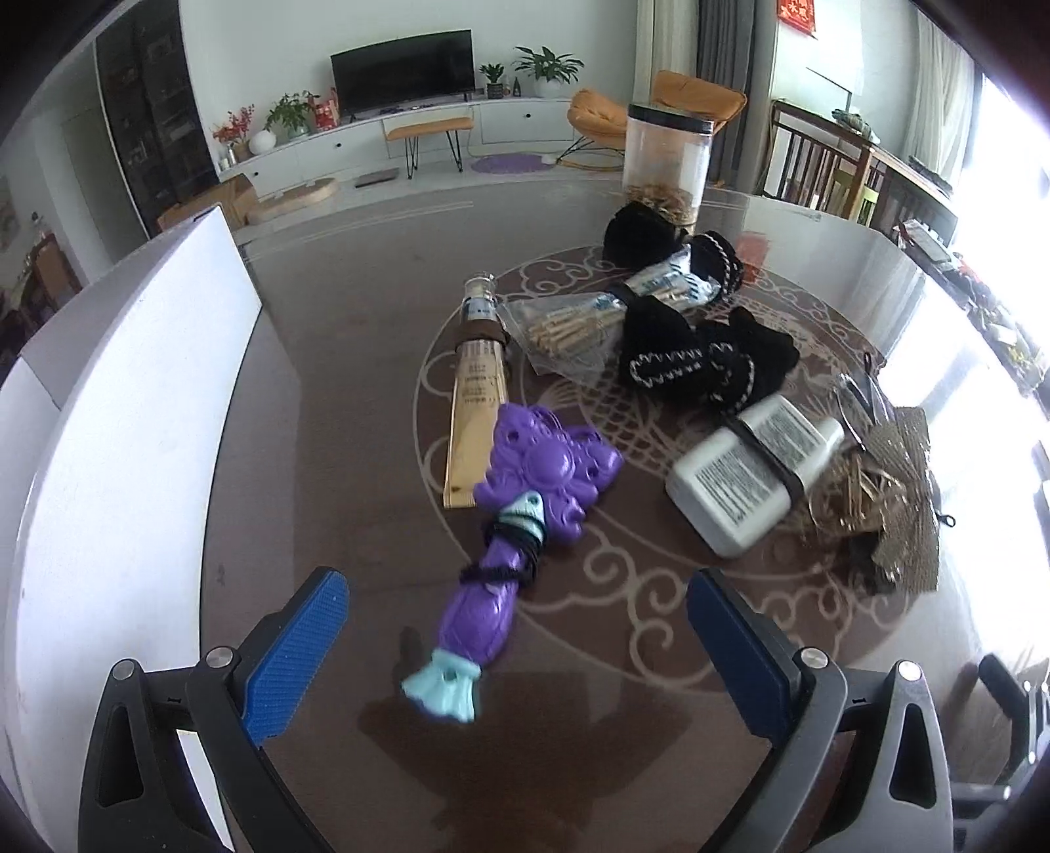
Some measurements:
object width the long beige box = 0.026 metres.
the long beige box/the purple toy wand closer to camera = The purple toy wand.
